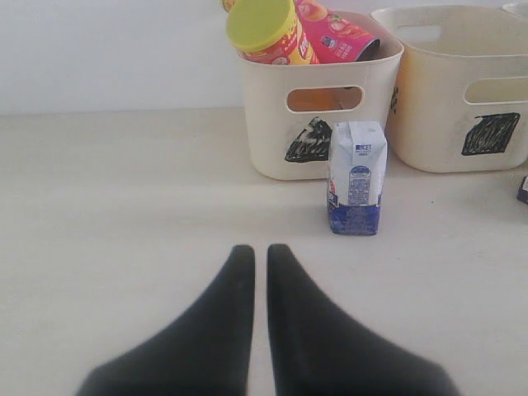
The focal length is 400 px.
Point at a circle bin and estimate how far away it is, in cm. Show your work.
Location: (289, 138)
Edges: (244, 105), (392, 88)
Size in the image = √((392 − 244)² + (105 − 88)²) = 149 px
Real size ≈ 15.8 cm
Distance from the camera = focal length × real size / size in the image = 400 × 15.8 / 149 = 42.4 cm
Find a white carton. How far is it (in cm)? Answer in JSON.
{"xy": [358, 144], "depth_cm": 34.6}
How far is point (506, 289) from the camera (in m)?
0.339
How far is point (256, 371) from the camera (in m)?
0.288
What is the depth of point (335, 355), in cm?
6.1
